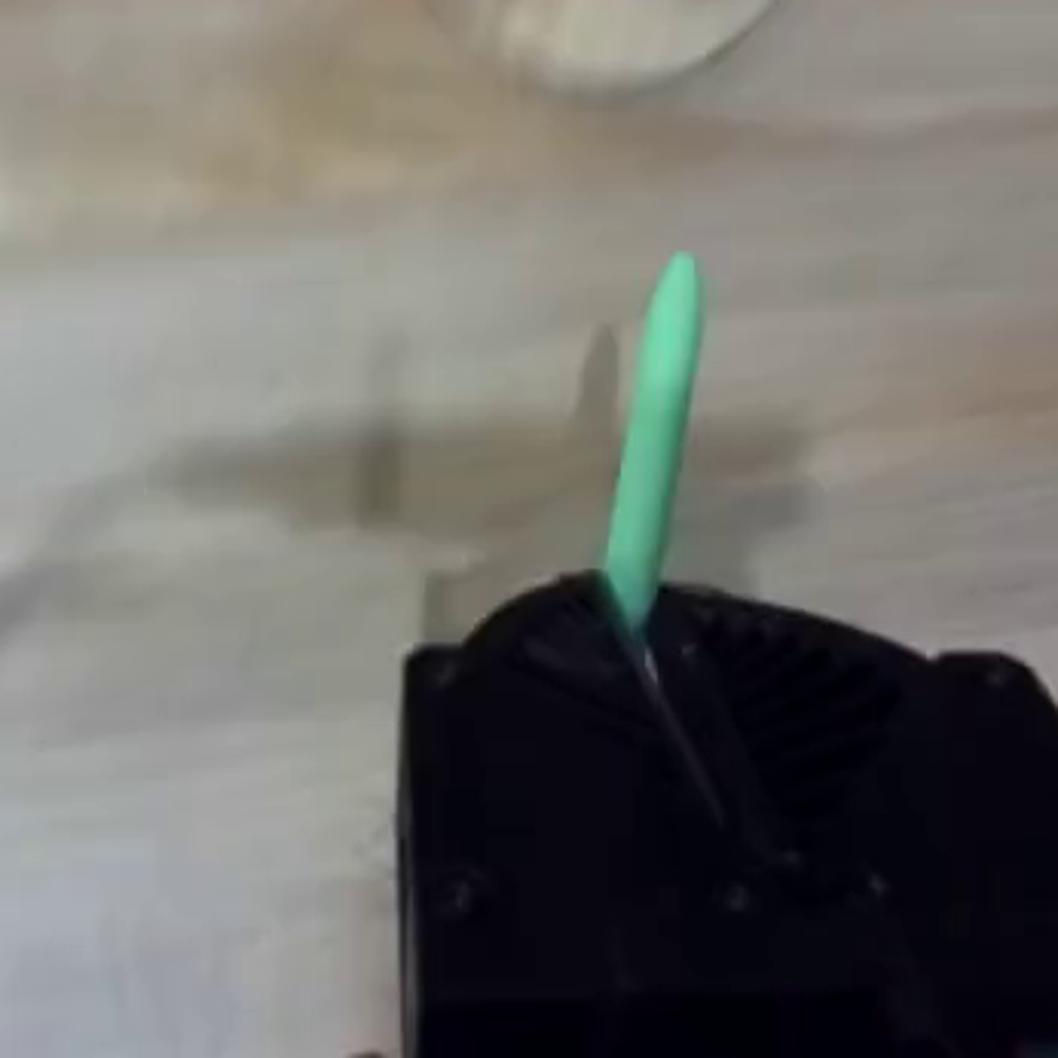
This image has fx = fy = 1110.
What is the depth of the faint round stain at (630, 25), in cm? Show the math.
Physical size ~ 8.2 cm
Edge pixels: (447, 25), (753, 25)
Size in pixels = 753 - 447 = 306 px
Depth = focal length * physical size / size in pixels = 1110 * 8.2 / 306 = 29.7 cm
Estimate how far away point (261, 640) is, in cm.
30.6
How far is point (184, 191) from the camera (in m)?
0.31
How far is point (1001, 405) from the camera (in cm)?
30.0
